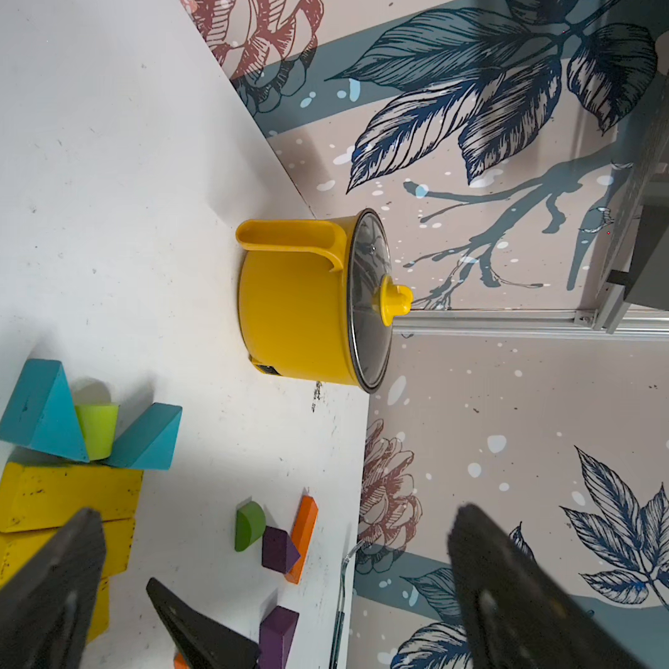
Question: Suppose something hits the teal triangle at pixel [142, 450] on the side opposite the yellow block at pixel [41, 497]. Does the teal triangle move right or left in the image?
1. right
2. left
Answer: 2

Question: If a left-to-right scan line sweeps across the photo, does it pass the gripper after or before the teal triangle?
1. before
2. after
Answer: 2

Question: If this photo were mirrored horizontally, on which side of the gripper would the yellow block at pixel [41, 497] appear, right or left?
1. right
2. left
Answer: 1

